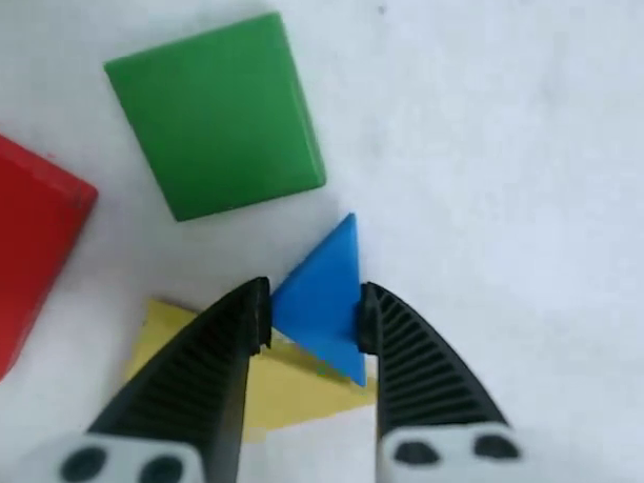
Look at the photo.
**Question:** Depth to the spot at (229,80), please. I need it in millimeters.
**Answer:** 95 mm

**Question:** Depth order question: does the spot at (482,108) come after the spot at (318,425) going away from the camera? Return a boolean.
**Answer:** False

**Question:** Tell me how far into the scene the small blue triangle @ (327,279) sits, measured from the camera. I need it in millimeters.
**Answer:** 116 mm

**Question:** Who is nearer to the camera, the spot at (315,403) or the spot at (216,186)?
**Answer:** The spot at (216,186)

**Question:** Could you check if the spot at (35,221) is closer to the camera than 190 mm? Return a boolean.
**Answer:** True

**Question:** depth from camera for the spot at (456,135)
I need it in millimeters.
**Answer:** 106 mm

